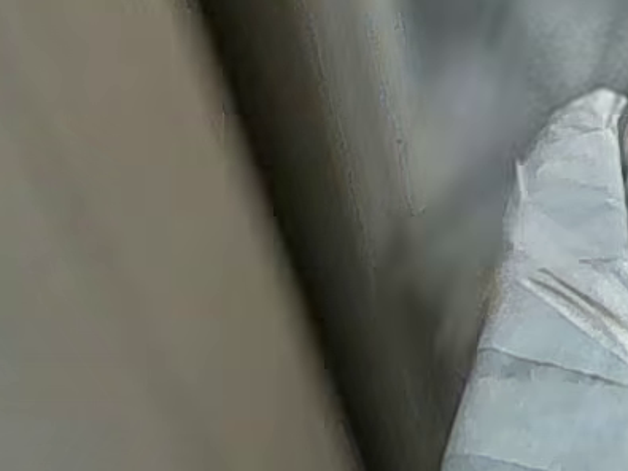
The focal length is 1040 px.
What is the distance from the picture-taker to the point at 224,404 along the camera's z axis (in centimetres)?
55.0

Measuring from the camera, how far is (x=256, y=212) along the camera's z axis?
510 millimetres

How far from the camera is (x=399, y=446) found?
629 mm

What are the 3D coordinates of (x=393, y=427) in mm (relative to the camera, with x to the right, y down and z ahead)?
(49, 112, 619)

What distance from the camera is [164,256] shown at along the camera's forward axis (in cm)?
48.6

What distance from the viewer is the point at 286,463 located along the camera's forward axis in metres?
0.608

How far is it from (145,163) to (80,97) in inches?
2.08

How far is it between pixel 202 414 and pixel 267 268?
0.082 meters

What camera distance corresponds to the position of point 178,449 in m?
0.547

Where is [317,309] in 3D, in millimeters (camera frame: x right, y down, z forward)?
(4, 39, 572)

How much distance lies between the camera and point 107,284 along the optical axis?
0.473m

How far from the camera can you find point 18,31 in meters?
0.363

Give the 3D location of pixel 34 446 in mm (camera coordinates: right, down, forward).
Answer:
(-118, 92, 492)

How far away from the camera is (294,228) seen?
0.536 meters
